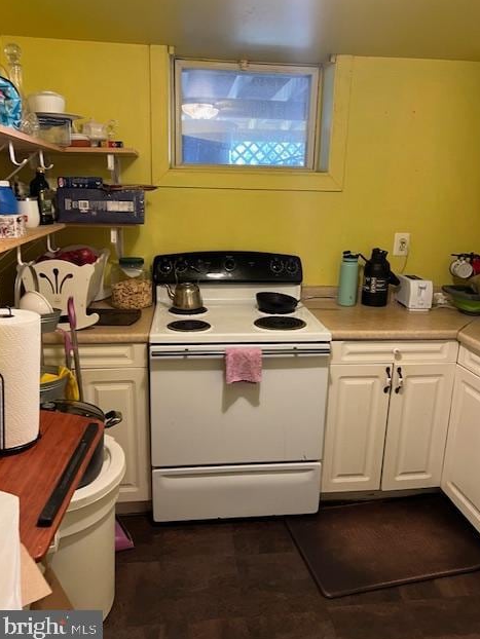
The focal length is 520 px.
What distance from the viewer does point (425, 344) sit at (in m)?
2.22

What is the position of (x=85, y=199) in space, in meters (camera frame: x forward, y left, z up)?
(2.18, 0.65, 0.51)

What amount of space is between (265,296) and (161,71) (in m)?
1.15

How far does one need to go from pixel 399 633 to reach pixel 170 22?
95.0 inches

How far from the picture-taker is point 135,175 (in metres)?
2.48

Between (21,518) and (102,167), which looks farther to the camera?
(102,167)

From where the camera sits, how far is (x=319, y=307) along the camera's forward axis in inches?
100

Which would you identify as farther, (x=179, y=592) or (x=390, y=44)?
(x=390, y=44)

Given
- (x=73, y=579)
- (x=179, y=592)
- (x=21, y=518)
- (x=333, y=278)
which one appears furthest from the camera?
(x=333, y=278)

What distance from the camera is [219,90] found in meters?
2.59

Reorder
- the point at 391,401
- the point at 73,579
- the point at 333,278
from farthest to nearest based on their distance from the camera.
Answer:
1. the point at 333,278
2. the point at 391,401
3. the point at 73,579

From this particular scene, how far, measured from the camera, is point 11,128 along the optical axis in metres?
1.53

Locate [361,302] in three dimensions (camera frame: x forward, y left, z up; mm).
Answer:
(2606, -613, 86)

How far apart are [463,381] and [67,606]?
170 cm

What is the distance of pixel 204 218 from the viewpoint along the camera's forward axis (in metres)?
2.57

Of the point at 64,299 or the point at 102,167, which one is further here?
the point at 102,167

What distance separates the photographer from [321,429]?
2.20m

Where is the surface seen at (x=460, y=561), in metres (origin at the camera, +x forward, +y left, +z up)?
(2.09, -0.89, -0.98)

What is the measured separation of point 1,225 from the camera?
147 centimetres

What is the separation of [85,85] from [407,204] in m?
1.67

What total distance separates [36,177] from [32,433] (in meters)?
1.27

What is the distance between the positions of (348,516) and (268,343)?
3.06ft

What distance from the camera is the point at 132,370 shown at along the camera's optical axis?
2099 millimetres
